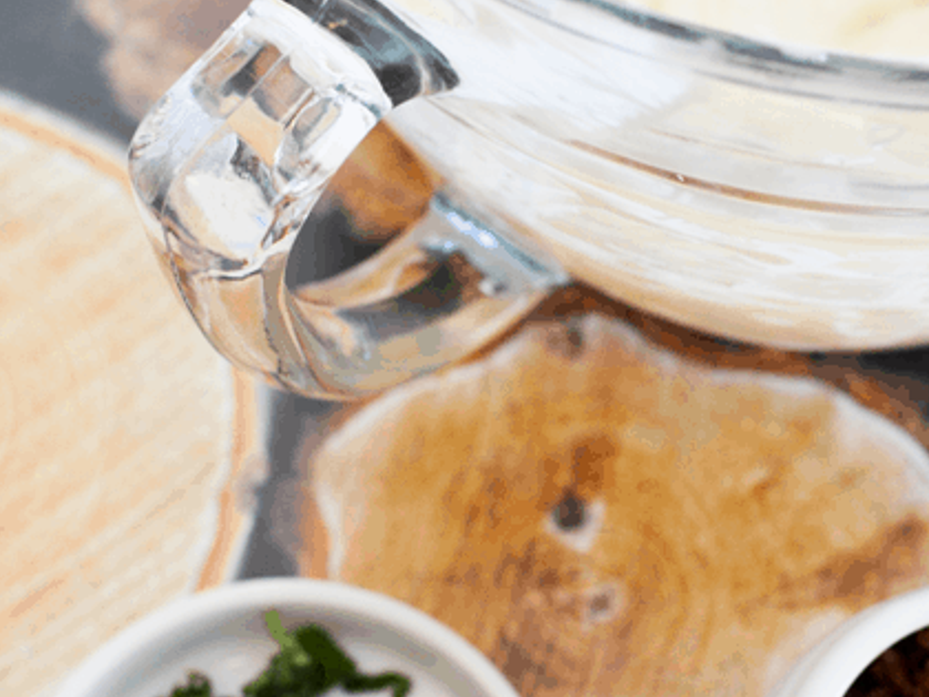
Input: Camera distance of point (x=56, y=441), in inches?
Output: Approx. 16.5 in
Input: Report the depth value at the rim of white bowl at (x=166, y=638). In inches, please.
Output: Approx. 15.6 in
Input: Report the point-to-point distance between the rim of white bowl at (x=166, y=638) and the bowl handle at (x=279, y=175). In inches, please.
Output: Approx. 4.1 in
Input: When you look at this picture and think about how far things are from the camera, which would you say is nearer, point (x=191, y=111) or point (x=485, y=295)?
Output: Point (x=191, y=111)
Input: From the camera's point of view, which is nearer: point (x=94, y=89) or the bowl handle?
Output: The bowl handle
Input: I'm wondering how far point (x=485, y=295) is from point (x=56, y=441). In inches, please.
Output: Approx. 2.9 in
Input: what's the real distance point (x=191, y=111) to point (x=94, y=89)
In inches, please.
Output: Approx. 4.9 in
